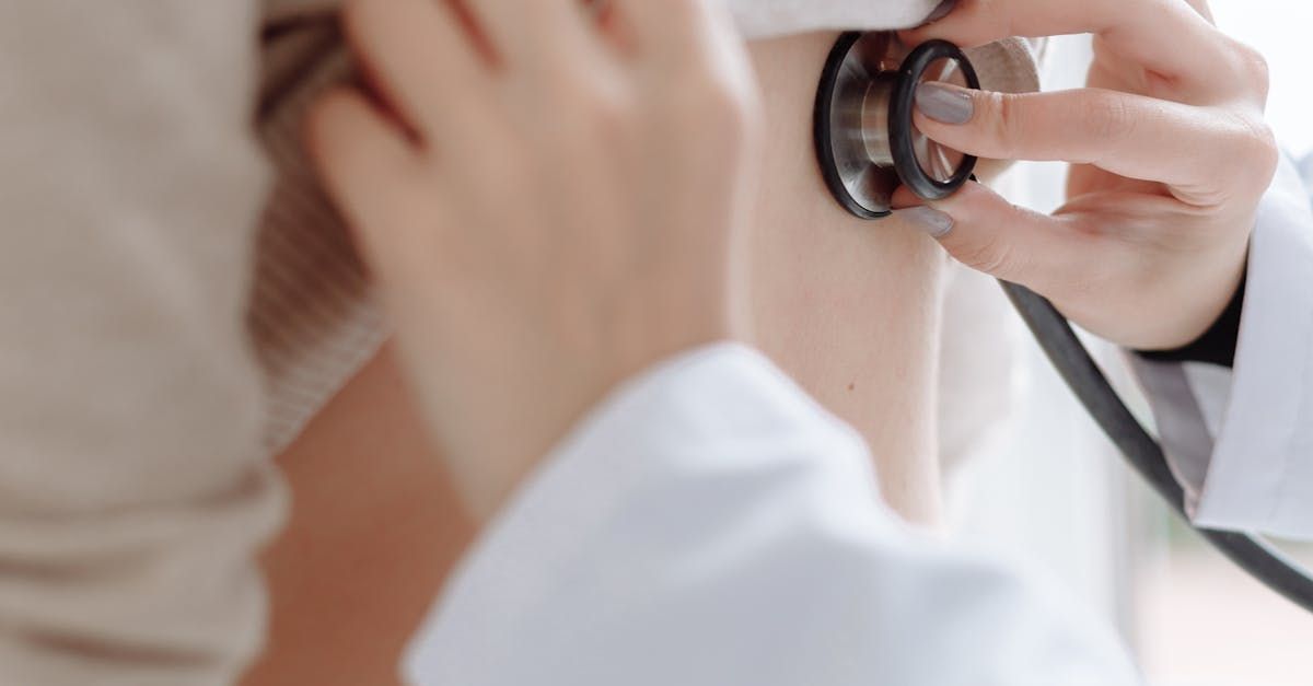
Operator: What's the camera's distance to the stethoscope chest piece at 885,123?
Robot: Roughly 46 centimetres.
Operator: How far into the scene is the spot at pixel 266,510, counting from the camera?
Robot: Roughly 35 centimetres from the viewpoint.
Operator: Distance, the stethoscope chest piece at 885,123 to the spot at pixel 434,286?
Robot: I get 15 centimetres.
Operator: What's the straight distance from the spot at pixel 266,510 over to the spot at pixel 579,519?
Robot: 6 centimetres
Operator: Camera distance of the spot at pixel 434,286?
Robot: I'd estimate 35 centimetres.
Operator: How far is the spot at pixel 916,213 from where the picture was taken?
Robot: Roughly 49 centimetres from the viewpoint.
